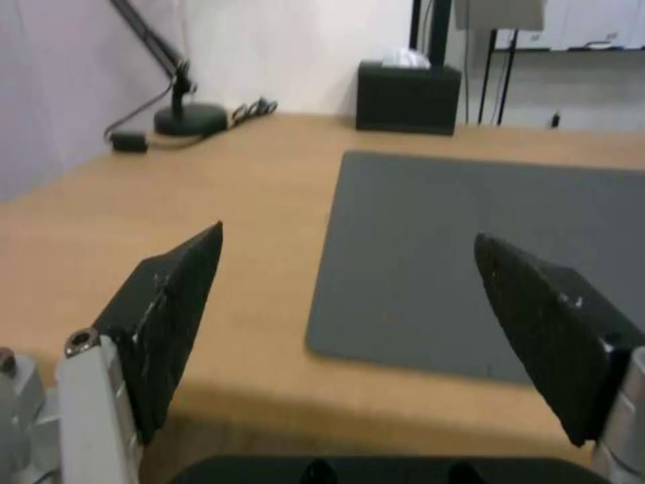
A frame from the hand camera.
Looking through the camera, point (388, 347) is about 23.6 cm away.
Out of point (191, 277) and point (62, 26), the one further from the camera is point (62, 26).
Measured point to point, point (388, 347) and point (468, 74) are 299.0 cm apart.
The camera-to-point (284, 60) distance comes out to 78.5 cm.
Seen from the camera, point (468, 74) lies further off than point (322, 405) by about 252.6 cm.
